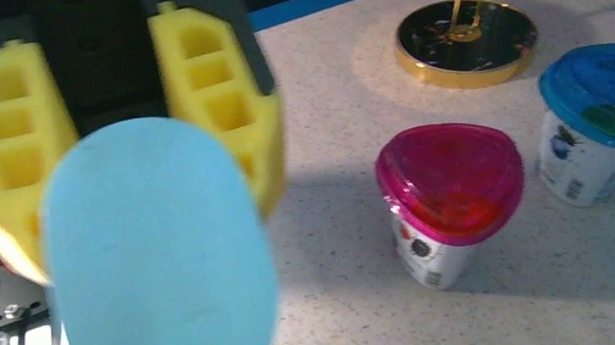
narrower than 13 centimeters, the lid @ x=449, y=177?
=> Yes
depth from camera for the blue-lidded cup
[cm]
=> 34.7 centimeters
